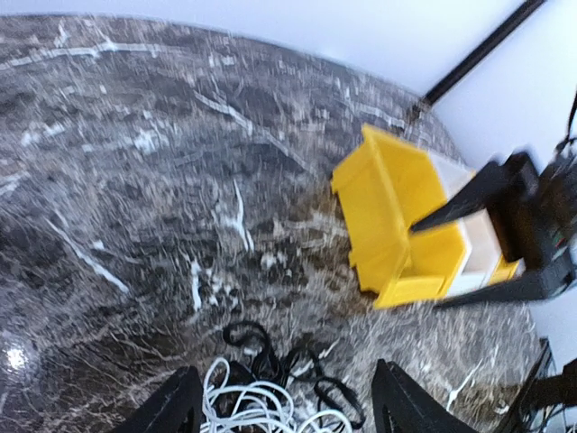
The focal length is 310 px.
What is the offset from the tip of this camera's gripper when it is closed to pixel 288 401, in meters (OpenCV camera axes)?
(0.004, 0.090, 0.122)

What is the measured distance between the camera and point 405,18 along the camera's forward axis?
513mm

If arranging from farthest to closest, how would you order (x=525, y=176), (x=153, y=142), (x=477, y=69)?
1. (x=477, y=69)
2. (x=153, y=142)
3. (x=525, y=176)

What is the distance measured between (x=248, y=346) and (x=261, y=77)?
13.54 inches

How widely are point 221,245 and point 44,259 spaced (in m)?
0.145

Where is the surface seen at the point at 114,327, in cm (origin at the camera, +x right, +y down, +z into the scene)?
(-11.6, 7.7, 18.6)

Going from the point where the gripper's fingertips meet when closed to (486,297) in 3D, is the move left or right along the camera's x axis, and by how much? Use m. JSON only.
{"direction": "right", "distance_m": 0.127}

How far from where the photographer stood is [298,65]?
46.8 centimetres

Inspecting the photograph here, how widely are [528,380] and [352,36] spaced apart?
30.15 inches

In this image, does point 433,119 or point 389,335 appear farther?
point 433,119

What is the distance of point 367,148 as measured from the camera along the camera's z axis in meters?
0.307

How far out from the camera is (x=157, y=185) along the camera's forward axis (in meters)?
0.253

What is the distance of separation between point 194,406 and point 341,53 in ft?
2.137

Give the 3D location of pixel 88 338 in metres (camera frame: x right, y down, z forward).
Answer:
(-0.131, 0.083, 0.172)

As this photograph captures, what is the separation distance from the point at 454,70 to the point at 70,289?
0.927m

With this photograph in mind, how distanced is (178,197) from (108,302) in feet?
0.355

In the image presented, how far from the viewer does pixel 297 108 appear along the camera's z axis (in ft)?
1.328

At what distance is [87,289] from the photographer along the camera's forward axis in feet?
0.615

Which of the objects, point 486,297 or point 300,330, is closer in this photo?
point 486,297

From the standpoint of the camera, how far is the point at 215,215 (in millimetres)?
268

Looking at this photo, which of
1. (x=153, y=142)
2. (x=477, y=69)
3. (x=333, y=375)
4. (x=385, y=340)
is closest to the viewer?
(x=333, y=375)

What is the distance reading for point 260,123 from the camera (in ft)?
1.160

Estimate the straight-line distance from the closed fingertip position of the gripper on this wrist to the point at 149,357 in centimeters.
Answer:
14.1

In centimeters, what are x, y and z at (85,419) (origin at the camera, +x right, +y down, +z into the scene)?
(-12.9, 13.3, 14.4)

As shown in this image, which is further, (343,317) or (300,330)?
(343,317)

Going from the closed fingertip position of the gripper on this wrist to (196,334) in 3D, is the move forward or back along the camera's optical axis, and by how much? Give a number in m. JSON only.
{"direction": "forward", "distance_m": 0.120}

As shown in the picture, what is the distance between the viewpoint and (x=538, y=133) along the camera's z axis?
1.782 feet
